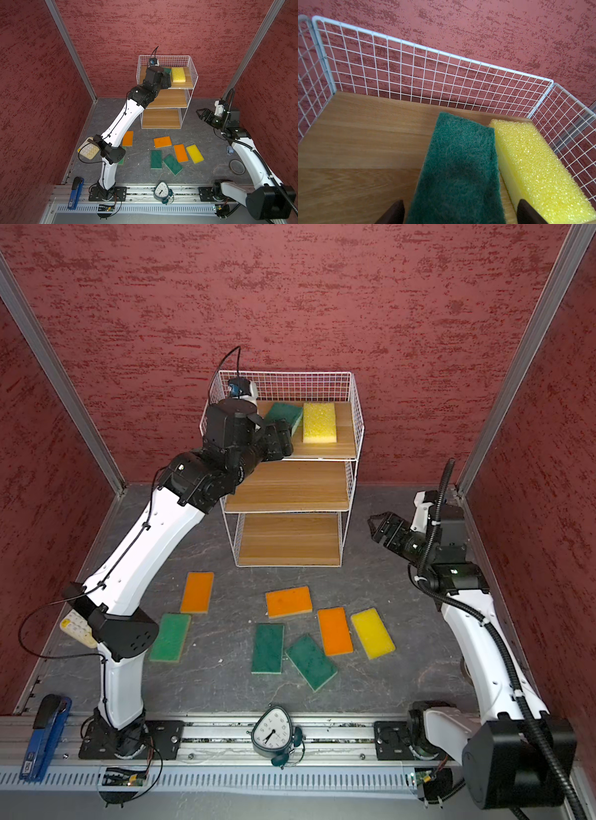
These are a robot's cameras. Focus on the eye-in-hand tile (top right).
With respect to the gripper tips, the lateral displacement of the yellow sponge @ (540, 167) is 0.085 m right.
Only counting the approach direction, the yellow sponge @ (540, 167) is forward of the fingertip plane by 0.053 m.
